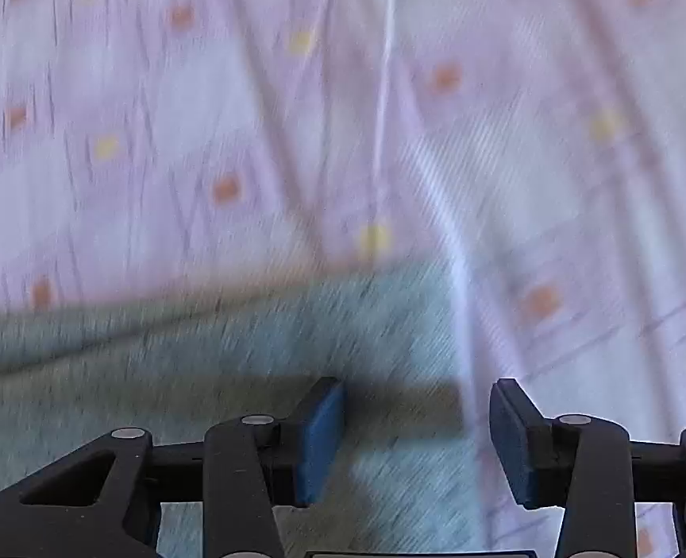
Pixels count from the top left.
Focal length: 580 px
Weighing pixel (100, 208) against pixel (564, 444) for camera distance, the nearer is pixel (564, 444).
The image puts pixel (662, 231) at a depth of 180mm.
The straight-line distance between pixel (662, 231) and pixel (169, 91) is 184mm.
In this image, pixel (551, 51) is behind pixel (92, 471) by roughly 115mm.
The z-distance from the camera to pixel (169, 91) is 218mm.
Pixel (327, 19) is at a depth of 217mm.
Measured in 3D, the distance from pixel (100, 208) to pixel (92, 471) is 143mm.
